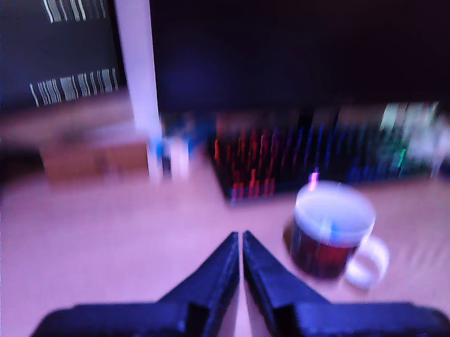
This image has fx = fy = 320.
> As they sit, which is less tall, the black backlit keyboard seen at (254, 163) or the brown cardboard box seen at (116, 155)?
Of the black backlit keyboard seen at (254, 163) and the brown cardboard box seen at (116, 155), the black backlit keyboard is less tall.
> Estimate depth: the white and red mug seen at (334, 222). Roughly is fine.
The z-distance from the camera to the white and red mug seen at (334, 222) is 39 cm.
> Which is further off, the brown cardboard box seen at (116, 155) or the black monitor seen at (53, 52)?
Between the brown cardboard box seen at (116, 155) and the black monitor seen at (53, 52), the object deeper in the scene is the brown cardboard box.
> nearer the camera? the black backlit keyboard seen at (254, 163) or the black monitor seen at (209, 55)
Out of the black backlit keyboard seen at (254, 163) and the black monitor seen at (209, 55), closest to the camera is the black monitor.
